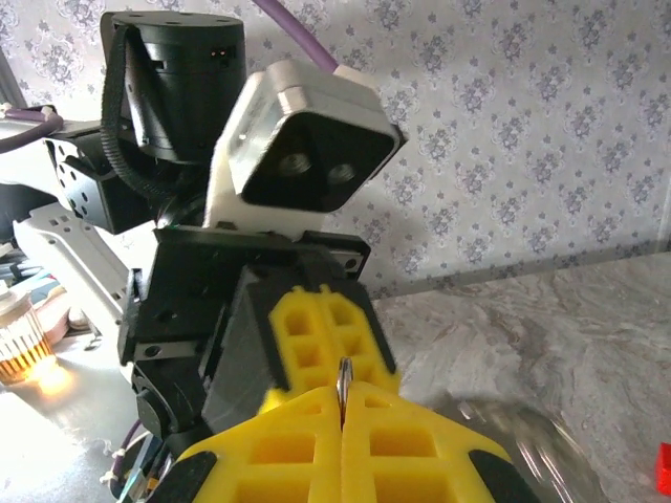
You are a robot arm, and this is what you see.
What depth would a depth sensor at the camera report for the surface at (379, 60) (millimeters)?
583 millimetres
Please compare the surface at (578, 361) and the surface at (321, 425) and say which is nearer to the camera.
the surface at (321, 425)
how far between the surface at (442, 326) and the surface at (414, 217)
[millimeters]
193 millimetres
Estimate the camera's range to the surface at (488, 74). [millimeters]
600 millimetres
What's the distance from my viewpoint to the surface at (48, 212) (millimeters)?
402 millimetres
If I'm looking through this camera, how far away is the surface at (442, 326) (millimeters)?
587 millimetres
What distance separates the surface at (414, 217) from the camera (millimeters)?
685 millimetres
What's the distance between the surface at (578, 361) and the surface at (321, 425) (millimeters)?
517 millimetres
